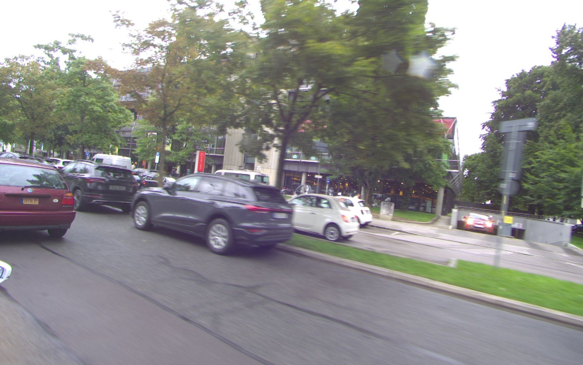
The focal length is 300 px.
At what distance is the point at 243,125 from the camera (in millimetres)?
11192

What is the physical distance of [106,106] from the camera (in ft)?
48.6

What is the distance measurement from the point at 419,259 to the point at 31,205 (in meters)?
9.05

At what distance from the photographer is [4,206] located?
3893mm

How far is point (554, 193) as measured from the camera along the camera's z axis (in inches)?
949

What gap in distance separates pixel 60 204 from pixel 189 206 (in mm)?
2486

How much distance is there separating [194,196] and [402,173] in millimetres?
23723

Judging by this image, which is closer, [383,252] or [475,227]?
[383,252]

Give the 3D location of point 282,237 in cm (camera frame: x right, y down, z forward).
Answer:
(-24, 100, 672)

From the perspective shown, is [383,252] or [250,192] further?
[383,252]

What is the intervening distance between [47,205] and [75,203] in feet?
1.35

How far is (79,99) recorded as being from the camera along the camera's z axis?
51.6 ft

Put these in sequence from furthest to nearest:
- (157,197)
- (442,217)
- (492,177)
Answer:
(492,177)
(442,217)
(157,197)

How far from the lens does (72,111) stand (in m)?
14.4

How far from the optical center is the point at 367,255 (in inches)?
301

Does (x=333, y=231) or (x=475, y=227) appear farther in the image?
(x=475, y=227)

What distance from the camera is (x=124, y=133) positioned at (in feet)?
160

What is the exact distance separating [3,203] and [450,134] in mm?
9415

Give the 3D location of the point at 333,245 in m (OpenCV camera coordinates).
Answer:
(1.14, 1.47, 8.32)

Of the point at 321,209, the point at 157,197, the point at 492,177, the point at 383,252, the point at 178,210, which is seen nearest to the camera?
the point at 178,210

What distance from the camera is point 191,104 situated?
11968mm

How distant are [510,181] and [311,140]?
6228 millimetres

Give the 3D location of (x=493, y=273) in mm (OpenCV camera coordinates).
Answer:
(4891, 1945, 7299)
